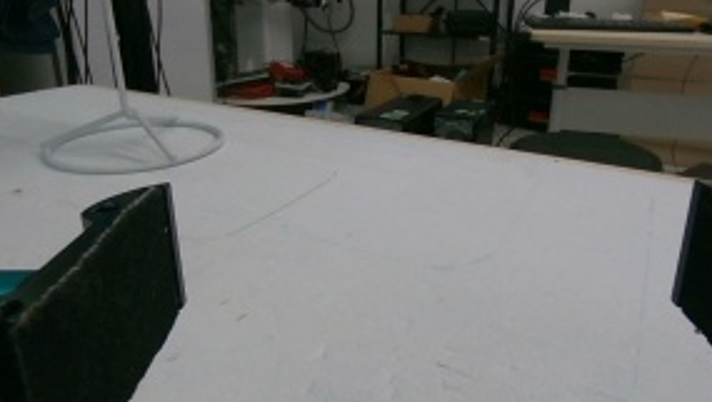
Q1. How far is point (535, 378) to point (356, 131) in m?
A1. 0.328m

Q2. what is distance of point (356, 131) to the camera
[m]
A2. Estimated at 0.491m.

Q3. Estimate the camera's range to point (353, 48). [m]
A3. That's 3.390m.

